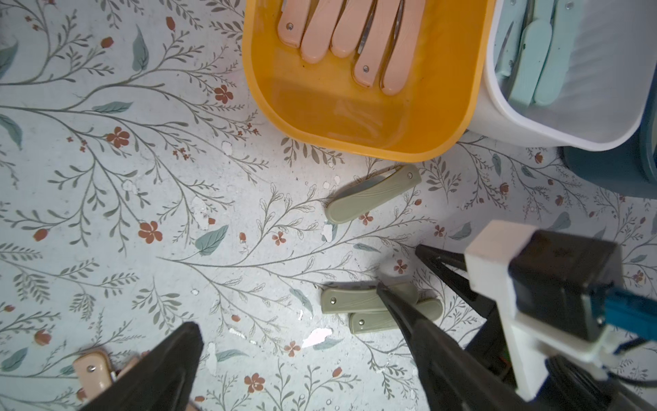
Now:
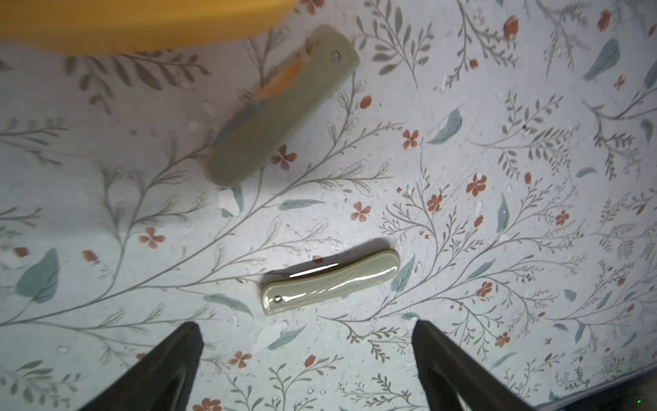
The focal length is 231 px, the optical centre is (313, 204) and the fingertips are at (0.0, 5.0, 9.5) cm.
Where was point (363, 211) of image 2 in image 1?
[402, 266]
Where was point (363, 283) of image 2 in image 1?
[390, 320]
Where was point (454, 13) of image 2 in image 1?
[473, 172]
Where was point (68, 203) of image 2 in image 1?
[248, 203]
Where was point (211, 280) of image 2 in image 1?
[299, 278]
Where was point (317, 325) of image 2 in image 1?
[351, 342]
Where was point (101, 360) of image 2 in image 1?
[210, 310]
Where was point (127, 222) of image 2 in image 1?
[271, 225]
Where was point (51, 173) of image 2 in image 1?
[249, 186]
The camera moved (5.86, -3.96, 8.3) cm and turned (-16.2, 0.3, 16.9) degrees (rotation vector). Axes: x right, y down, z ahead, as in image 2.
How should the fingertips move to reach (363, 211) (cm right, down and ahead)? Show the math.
Match in image 1: (402, 266)
Lens distortion: small
With the camera's turn undone = (402, 266) rotated by (16.2, -0.3, -16.9) degrees = (403, 173)
Disparity in x = 403 - 363 = 40 px
Pixels from centre = 403 - 313 = 90 px
Depth = (focal length × move right - pixels from centre × move ahead) / disparity = (231 × 5.86 - 90 × 8.3) / 40 = (1353.66 - 747) / 40 = 606.66 / 40 = 15.2 cm
Right of the camera = (x - centre x) × depth / focal length = (363 - 313) × 15.2 / 231 = 3.3 cm
Down from the camera = (y - centre y) × depth / focal length = (211 - 204) × 15.2 / 231 = 0.5 cm
From the fingertips = (right, down, depth) - fingertips = (3.3, 0.5, 15.2) - (0.0, 5.0, 9.5) = (3.3, -4.5, 5.7) cm
Is that point where the fingertips would close? no
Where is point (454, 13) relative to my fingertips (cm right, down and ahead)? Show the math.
Match in image 1: (473, 172)
Lens distortion: small, but non-square pixels can throw off triangulation
Depth ≈ 12.9 cm
Right of the camera ≈ 8.0 cm
Down from the camera ≈ -10.0 cm
From the fingertips = (right, down, depth) - fingertips = (8.0, -10.0, 12.9) - (0.0, 5.0, 9.5) = (8.0, -15.0, 3.4) cm
Is that point where the fingertips would close? no
